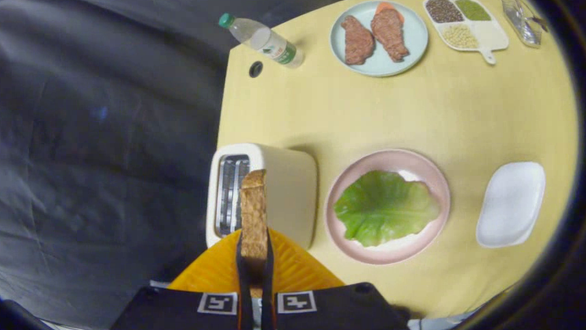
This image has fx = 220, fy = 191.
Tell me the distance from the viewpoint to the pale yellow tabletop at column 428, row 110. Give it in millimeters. 312 mm
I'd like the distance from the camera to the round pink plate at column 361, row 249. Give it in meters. 0.344 m
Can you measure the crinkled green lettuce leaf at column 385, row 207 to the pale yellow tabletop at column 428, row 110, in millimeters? 192 mm
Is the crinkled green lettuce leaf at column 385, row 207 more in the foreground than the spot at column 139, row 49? yes
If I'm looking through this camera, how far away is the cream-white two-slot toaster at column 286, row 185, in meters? 0.333 m
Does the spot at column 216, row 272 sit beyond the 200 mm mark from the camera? no
